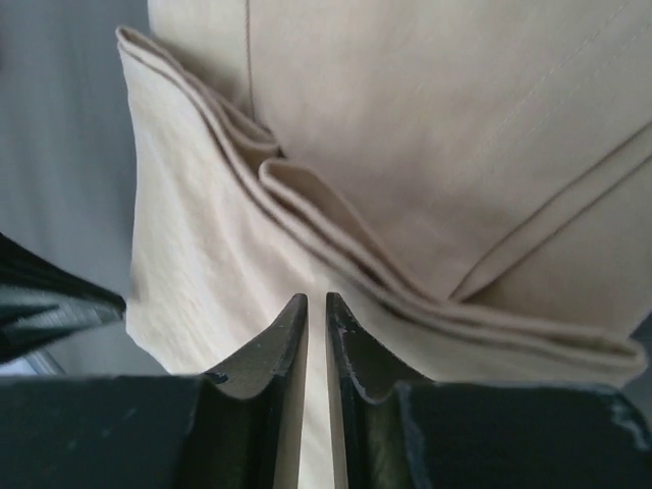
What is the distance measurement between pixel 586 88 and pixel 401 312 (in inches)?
3.34

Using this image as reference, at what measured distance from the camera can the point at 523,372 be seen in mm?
125

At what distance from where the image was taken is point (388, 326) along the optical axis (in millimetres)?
148

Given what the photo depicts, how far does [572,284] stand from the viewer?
0.368 ft

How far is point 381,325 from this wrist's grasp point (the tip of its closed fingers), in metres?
0.026

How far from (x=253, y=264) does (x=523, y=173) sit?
11.9cm

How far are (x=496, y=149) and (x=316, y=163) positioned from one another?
6.5cm

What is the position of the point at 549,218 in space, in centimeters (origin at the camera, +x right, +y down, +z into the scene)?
(6.2, -0.8, 11.0)

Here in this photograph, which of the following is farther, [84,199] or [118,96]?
[84,199]

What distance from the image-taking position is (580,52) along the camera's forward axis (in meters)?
0.094

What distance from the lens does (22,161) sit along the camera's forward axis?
0.411m

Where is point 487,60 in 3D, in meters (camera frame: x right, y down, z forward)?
(0.044, -0.050, 0.107)

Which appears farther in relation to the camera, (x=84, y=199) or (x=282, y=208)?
(x=84, y=199)

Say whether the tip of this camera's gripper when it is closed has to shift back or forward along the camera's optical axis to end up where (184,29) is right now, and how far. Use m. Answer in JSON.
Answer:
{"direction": "forward", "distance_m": 0.023}

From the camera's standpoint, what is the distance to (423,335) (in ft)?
0.464

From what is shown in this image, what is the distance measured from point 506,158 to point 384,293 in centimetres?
6.0

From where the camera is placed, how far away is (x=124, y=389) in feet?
0.108

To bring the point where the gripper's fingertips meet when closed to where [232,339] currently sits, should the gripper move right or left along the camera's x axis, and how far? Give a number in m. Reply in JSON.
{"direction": "left", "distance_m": 0.047}

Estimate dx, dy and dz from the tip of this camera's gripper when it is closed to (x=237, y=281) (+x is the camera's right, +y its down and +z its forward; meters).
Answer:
(-0.040, -0.003, 0.051)

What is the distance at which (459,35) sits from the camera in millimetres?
109

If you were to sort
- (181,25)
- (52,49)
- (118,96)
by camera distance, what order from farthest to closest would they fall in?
(52,49), (118,96), (181,25)

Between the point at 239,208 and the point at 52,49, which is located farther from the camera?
the point at 52,49

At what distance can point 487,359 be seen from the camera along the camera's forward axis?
13.0cm

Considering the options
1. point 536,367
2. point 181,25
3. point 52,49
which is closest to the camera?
point 536,367

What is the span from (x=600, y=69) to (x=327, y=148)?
8.3 cm

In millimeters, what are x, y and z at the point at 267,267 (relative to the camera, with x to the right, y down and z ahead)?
(-26, 9, 179)

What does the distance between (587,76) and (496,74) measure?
0.021 meters
